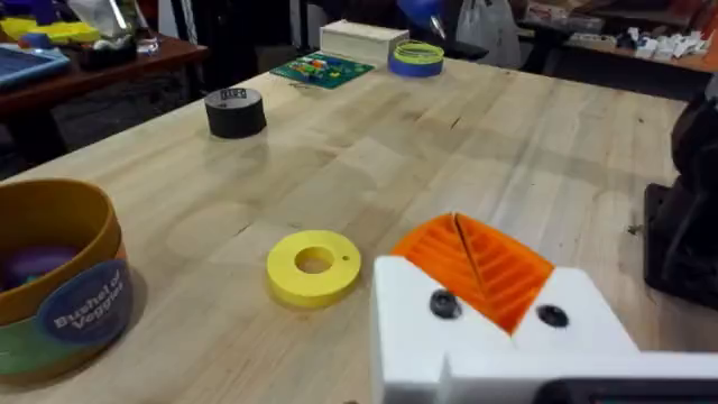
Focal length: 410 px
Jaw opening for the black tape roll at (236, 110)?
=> 8.0 centimeters
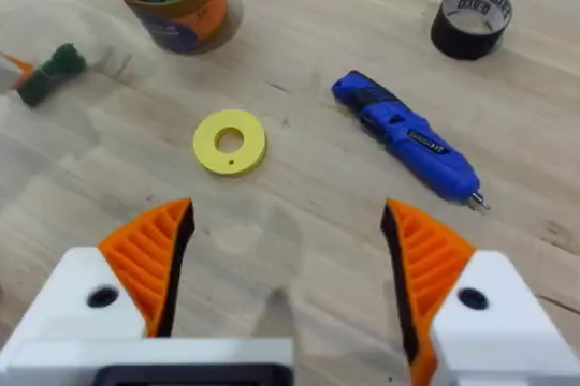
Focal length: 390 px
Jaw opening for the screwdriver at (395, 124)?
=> 4.8 centimeters
